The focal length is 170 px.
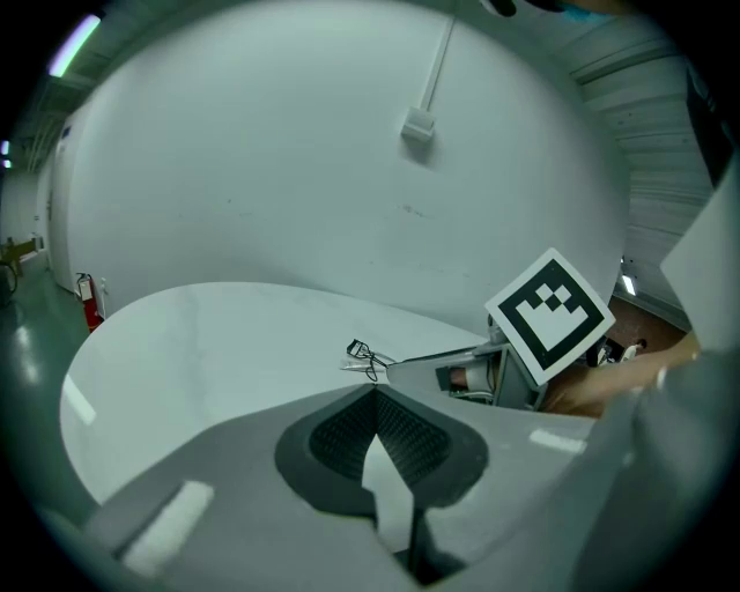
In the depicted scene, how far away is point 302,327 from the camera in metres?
0.33

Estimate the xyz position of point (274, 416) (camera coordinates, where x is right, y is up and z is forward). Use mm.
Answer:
(-43, -53, 64)

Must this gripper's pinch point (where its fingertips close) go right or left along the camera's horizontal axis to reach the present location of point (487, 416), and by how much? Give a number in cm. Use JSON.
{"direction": "right", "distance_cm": 4.3}

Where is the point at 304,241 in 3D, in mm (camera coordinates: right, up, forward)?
(-201, 176, 493)

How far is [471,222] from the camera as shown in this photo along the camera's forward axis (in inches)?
20.00

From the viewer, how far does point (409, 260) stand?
0.54 meters

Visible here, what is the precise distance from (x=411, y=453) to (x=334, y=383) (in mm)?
180

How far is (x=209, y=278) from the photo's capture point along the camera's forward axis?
49.7 centimetres

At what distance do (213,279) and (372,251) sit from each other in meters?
0.58

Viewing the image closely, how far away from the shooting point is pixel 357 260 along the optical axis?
0.53m

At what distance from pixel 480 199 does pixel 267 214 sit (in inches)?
26.91

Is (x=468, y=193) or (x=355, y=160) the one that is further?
(x=468, y=193)

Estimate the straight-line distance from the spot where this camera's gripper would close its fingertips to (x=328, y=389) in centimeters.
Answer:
14.3

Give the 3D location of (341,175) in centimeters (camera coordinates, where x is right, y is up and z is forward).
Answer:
(-8.5, 35.6, 43.5)

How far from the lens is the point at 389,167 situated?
1.430ft

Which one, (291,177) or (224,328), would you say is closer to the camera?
(224,328)

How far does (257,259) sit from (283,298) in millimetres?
205

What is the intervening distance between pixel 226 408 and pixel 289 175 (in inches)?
22.26

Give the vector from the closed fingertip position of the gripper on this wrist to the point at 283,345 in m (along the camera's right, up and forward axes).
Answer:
(-0.154, -0.023, 0.158)

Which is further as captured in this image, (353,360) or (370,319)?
(370,319)

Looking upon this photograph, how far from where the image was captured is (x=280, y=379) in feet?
0.67

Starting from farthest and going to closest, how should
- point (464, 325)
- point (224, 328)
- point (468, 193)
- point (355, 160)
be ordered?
point (464, 325) > point (468, 193) > point (355, 160) > point (224, 328)

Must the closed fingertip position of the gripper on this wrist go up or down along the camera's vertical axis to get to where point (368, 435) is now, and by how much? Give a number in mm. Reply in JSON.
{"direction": "down", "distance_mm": 32}

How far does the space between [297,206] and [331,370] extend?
1.512 ft

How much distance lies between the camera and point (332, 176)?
434 mm

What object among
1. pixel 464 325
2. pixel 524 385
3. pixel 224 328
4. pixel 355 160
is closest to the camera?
pixel 524 385

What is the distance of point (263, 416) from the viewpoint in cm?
6.2
